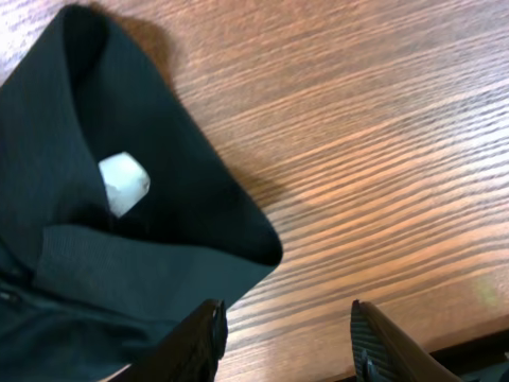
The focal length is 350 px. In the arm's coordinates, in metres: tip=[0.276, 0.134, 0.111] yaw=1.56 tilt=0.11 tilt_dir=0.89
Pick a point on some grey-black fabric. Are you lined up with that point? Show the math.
Grey-black fabric: at (81, 281)
Where the gripper would land: (271, 148)
Offset right in the image ≈ -0.105 m
Offset up in the image ≈ -0.055 m
Image right, in the arm's axes = (cos(yaw), sin(yaw)) = (cos(1.56), sin(1.56)) = (0.011, 1.000)
Image up, in the arm's axes = (-sin(yaw), cos(yaw)) = (-1.000, 0.011)
Move = offset right × image right + offset up × image up = -0.105 × (0.011, 1.000) + (-0.055) × (-1.000, 0.011) = (0.054, -0.106) m
New position = tip + move = (0.276, 0.134) + (0.054, -0.106) = (0.330, 0.028) m
Distance to move = √(0.054² + (-0.106)²) = 0.119 m
Lined up (within 0.02 m)? 0.119 ≥ 0.02, so no
